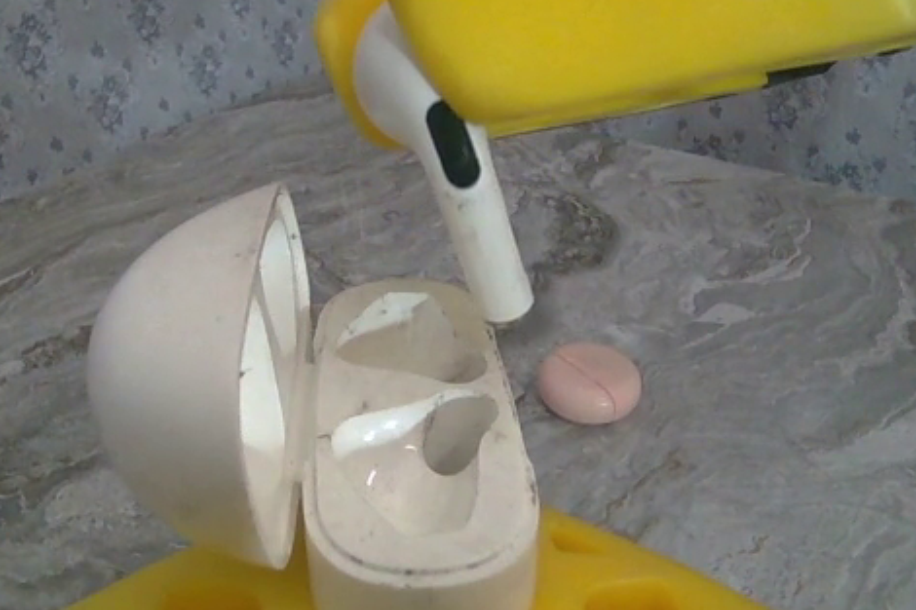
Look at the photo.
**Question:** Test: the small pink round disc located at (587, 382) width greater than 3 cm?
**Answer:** Yes

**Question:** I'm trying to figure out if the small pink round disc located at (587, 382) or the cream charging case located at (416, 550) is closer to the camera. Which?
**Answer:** The cream charging case

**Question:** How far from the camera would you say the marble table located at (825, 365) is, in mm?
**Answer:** ~406 mm

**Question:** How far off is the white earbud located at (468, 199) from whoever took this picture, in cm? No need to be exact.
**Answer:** ~8 cm

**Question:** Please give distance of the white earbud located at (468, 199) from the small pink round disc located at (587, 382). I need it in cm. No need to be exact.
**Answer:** ~30 cm

